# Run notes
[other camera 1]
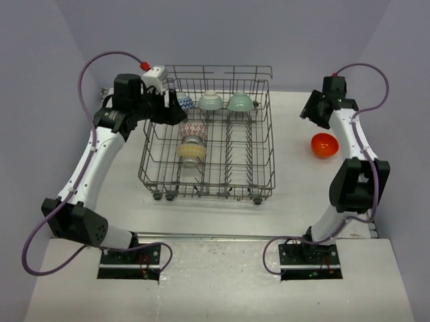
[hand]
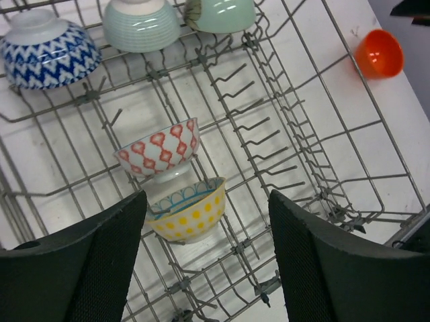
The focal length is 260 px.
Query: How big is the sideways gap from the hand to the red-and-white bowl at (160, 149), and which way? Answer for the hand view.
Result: 5.5 cm left
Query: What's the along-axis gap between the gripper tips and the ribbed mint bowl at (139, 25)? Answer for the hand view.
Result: approximately 28.2 cm
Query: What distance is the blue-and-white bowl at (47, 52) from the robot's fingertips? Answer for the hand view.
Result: approximately 27.2 cm
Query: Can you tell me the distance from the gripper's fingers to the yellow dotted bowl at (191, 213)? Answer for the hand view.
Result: approximately 14.9 cm
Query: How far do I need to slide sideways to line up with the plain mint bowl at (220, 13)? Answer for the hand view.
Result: 1.3 cm right
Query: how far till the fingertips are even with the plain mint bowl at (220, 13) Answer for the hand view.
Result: approximately 33.3 cm
